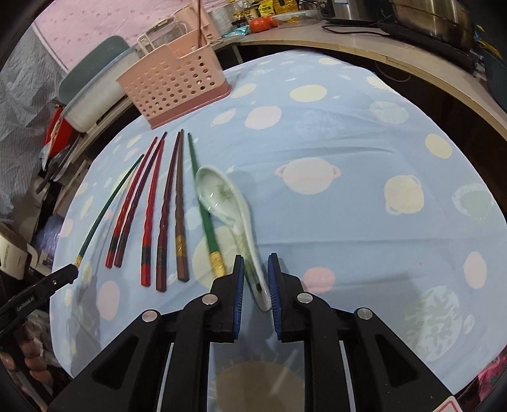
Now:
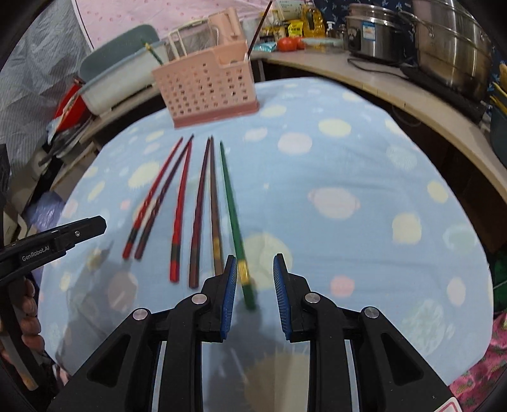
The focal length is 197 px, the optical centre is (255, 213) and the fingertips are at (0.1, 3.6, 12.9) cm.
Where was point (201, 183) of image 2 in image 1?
[169, 180]
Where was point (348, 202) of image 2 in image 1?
[326, 172]
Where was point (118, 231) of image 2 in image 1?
[104, 241]
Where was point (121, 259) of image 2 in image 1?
[106, 269]
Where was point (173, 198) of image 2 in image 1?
[145, 200]
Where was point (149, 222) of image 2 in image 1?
[125, 227]
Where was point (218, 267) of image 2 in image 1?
[180, 266]
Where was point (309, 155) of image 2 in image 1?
[279, 126]
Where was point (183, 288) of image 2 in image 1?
[154, 291]
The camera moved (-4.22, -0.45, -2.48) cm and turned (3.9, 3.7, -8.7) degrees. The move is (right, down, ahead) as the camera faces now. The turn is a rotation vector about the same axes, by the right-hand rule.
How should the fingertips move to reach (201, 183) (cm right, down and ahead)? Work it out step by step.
Same point in image 1: (169, 180)
Lens distortion: too large to triangulate
Depth by eye ≈ 23.6 cm
Right of the camera ≈ -6.7 cm
Down from the camera ≈ -3.6 cm
From the fingertips = (right, down, depth) − fingertips = (-6.7, -3.6, 23.6) − (0.1, 3.6, 12.9) = (-6.8, -7.2, 10.7) cm
Between the fingers? no
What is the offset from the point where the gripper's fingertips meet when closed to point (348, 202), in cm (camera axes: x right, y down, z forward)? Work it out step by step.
Same point in image 1: (326, 172)
Lens distortion: too large to triangulate
Depth by eye ≈ 18.4 cm
Right of the camera ≈ 9.5 cm
Down from the camera ≈ -1.1 cm
From the fingertips = (right, down, depth) − fingertips = (9.5, -1.1, 18.4) − (0.1, 3.6, 12.9) = (9.4, -4.7, 5.5) cm
Between the fingers? no
